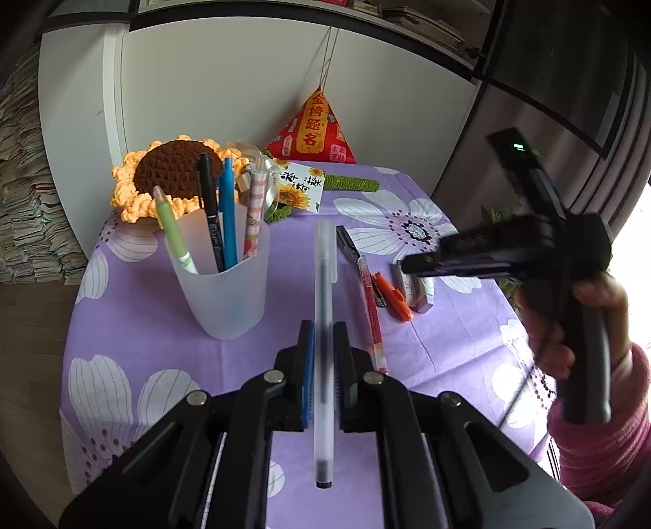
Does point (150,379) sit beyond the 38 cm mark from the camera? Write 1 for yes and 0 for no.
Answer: 0
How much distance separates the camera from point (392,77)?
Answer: Estimated at 53 cm.
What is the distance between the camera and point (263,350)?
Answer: Its depth is about 21 cm.
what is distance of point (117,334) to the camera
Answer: 17 cm, roughly.
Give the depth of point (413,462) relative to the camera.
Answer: Estimated at 4 cm.
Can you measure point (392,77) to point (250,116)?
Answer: Around 40 cm, point to point.
